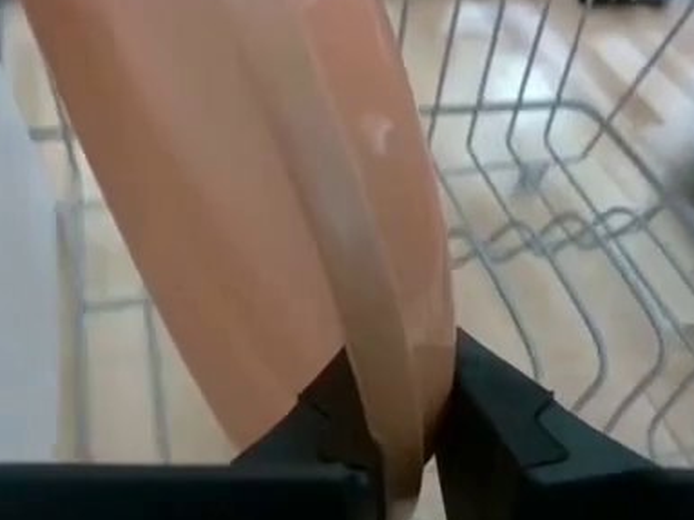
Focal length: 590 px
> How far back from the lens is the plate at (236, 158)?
142 millimetres.
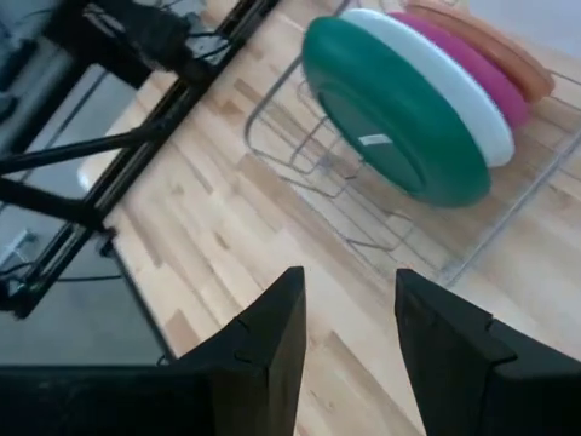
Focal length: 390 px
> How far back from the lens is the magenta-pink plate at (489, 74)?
333 millimetres.
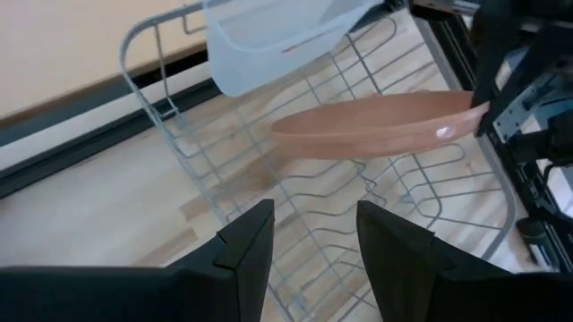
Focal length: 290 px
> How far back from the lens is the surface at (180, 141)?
347 millimetres.
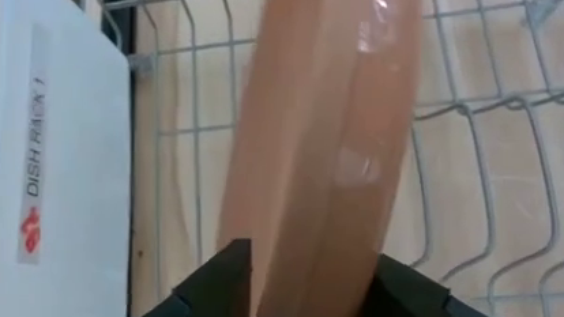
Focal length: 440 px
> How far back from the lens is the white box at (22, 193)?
159 millimetres.
